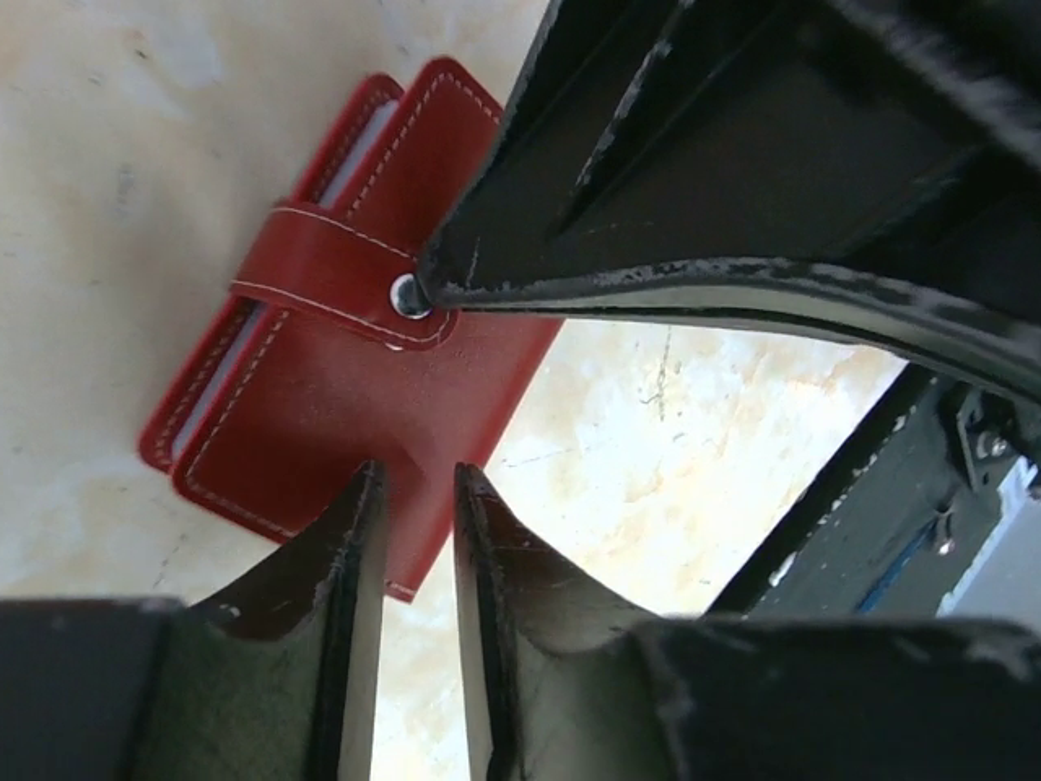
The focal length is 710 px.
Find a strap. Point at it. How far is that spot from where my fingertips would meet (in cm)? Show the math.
Where the fingertips would meet: at (418, 482), depth ≈ 14.9 cm
Strap: at (317, 269), depth ≈ 13.9 cm
Ahead = object depth - fingertip depth = 13.9 - 14.9 = -1.0 cm
Right of the fingertips ≈ -2.0 cm
Down from the fingertips ≈ -4.3 cm
Straight-line distance = √(ahead² + right² + down²) = √((-1.0)² + (-2.0)² + (-4.3)²) = 4.8 cm
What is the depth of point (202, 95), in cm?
14.7
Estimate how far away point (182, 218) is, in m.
0.148
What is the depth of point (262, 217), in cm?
15.7
